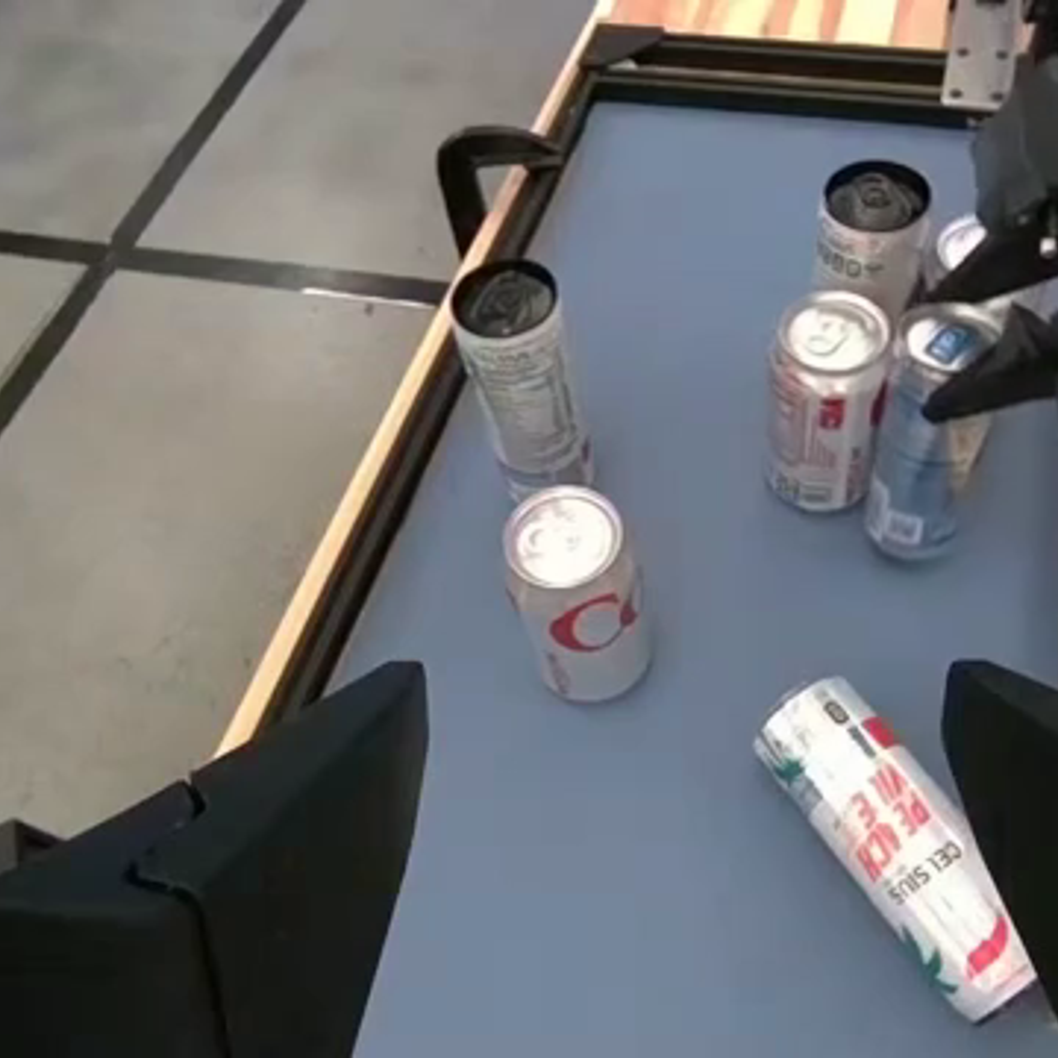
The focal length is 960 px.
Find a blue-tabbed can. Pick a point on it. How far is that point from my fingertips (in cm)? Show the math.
Where the fingertips would meet: pixel (685, 707), depth ≈ 11.0 cm
Blue-tabbed can: pixel (944, 333), depth ≈ 42.6 cm
Forward = object depth - fingertip depth = 42.6 - 11.0 = 31.6 cm
Right of the fingertips ≈ 14.6 cm
Down from the fingertips ≈ -11.2 cm
Distance = √(forward² + right² + down²) = √(31.6² + 14.6² + (-11.2)²) = 36.6 cm
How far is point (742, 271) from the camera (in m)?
0.706
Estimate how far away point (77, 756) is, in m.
1.365
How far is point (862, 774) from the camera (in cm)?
44.3
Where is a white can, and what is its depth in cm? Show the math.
Position in the image: (577, 601)
Opposite edges: (520, 615), (639, 571)
Size in the image = √((639 - 520)² + (615 - 571)²) = 127 px
True size ≈ 6.0 cm
Depth = focal length · true size / size in the image = 960 · 6.0 / 127 = 45.4 cm
